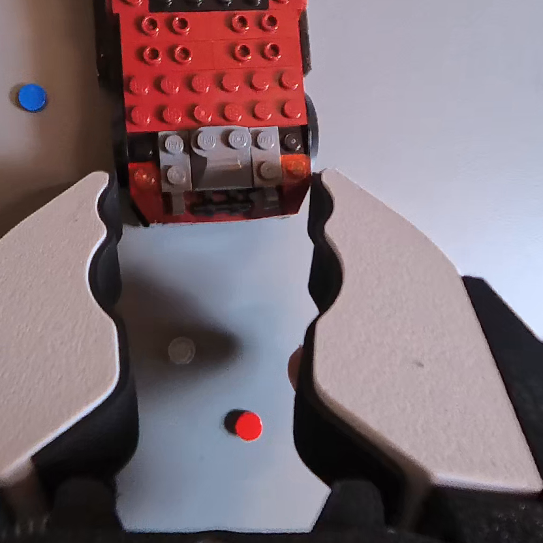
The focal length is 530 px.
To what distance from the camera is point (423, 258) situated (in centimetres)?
10.0

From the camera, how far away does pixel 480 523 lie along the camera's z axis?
0.064 m

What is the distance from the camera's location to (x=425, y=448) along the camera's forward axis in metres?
0.070

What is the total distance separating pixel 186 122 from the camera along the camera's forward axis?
0.132 m

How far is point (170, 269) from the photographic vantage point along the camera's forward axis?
15.9 centimetres

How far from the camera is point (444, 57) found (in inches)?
6.93
